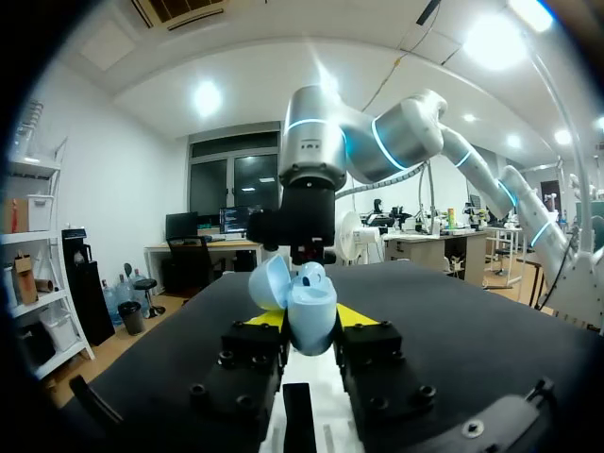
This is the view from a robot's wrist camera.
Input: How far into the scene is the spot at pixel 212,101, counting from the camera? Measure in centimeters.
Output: 183.6 cm
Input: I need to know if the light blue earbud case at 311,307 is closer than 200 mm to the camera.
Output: yes
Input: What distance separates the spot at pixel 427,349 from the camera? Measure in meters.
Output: 0.185 m
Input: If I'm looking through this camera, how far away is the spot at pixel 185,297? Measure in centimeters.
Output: 198.2 cm
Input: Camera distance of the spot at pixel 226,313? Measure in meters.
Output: 0.338 m
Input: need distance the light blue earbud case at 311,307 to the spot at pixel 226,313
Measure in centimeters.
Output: 31.1 cm
